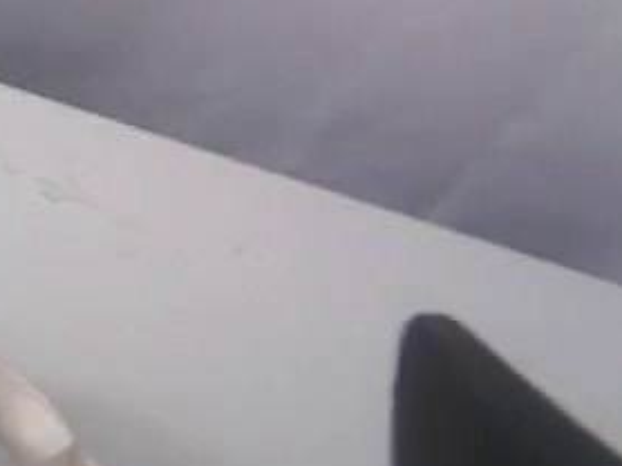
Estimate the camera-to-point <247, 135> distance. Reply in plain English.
From the lens, point <247, 135> is about 19.0 inches away.
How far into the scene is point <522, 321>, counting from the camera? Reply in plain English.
The z-distance from the camera to point <522, 321> is 16.4 inches.
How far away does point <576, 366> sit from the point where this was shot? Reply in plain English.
The estimated depth of point <576, 366> from the camera is 16.4 inches.
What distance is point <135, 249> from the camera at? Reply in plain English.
Point <135, 249> is at a depth of 14.1 inches.
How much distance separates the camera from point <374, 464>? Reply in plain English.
Point <374, 464> is at a depth of 14.2 inches.
